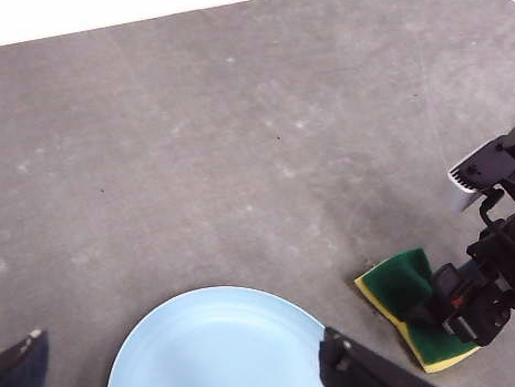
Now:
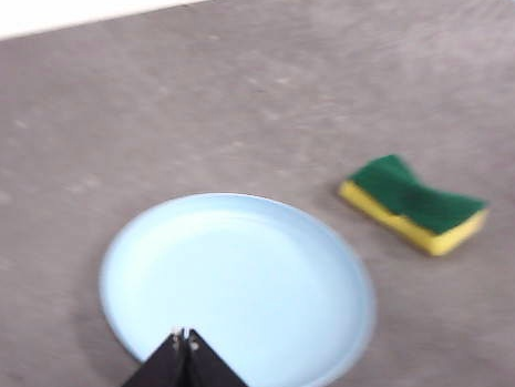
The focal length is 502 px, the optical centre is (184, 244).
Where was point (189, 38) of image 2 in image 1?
[204, 58]
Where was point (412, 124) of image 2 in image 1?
[430, 192]
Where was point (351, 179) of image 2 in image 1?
[365, 276]
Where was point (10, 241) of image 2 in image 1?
[10, 325]
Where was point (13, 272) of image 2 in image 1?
hidden
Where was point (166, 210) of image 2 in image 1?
[173, 302]
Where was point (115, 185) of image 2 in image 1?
[120, 256]
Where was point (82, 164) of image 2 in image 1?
[86, 226]
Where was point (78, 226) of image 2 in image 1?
[80, 309]
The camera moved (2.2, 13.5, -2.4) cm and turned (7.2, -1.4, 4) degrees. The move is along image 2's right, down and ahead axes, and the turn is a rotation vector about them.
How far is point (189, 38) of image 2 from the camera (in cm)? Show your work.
Same point in image 1: (204, 58)
Lens distortion: small
Corrected for the turn = (204, 58) rotated by (-7.2, 1.4, -4) degrees = (205, 125)
Parallax in y = 125 - 38 = 87 px
Pixels from centre = 125 - 244 = -119 px
Depth = (focal length * move down - pixels from centre * move ahead) / parallax = (502 * 13.5 - (-119) * (-2.4)) / 87 = (6777 - 285.6) / 87 = 6491.4 / 87 = 74.6 cm
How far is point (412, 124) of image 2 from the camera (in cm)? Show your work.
Same point in image 1: (430, 192)
Lens distortion: small
Corrected for the turn = (430, 192) rotated by (-7.2, 1.4, -4) degrees = (441, 237)
Parallax in y = 237 - 124 = 113 px
Pixels from centre = 237 - 244 = -7 px
Depth = (focal length * move down - pixels from centre * move ahead) / parallax = (502 * 13.5 - (-7) * (-2.4)) / 113 = (6777 - 16.8) / 113 = 6760.2 / 113 = 59.8 cm
